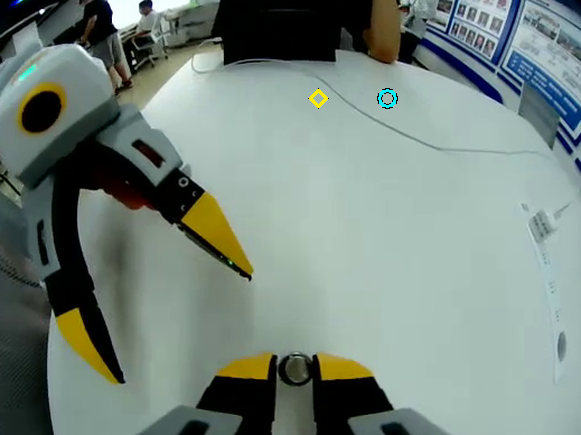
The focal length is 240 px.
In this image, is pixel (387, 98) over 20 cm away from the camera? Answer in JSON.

{"answer": true}

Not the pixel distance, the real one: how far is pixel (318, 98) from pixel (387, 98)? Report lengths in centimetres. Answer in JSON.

{"answer_cm": 12.2}

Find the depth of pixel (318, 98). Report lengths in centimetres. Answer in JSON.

{"answer_cm": 30.8}

